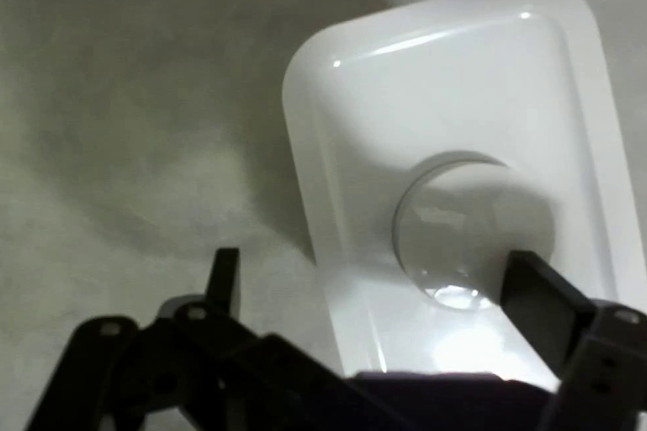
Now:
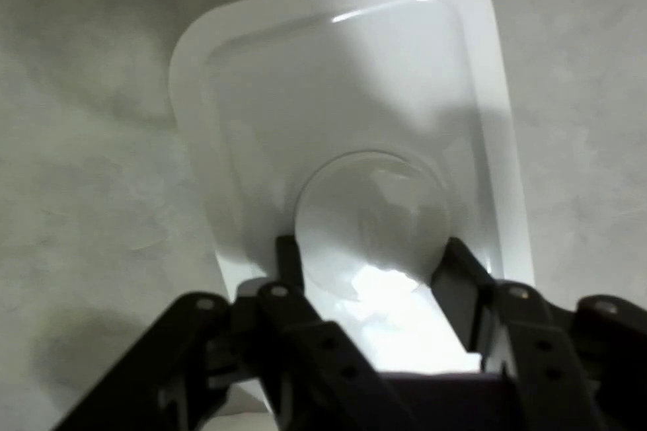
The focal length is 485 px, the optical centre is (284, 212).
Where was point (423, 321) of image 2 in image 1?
hidden
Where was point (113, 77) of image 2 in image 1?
[153, 132]
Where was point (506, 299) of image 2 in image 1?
on the gripper
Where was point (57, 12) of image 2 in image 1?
[98, 69]
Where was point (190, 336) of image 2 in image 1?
on the gripper
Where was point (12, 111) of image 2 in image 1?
[46, 171]
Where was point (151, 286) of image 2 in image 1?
hidden
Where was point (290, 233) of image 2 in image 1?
moved
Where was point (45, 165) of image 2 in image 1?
[77, 228]
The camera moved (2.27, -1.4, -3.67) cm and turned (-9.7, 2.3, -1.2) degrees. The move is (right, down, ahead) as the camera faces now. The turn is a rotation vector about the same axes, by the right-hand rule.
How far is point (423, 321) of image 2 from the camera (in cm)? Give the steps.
Same point in image 1: hidden, so can't triangulate
Depth by eye ≈ 18.3 cm
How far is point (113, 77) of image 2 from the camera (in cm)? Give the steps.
Same point in image 1: (153, 132)
Lens distortion: small
With the camera's turn undone = (153, 132) rotated by (9.7, -2.3, 1.2) degrees = (128, 40)
Parallax in y = 40 − 77 = -37 px
Pixels from centre = 40 − 212 = -172 px
Depth = (focal length × move down − pixels from centre × move ahead) / parallax = (485 × (-1.4) − (-172) × (-3.67)) / (-37) = (-679 − 631.24) / (-37) = -1310.24 / (-37) = 35.4 cm
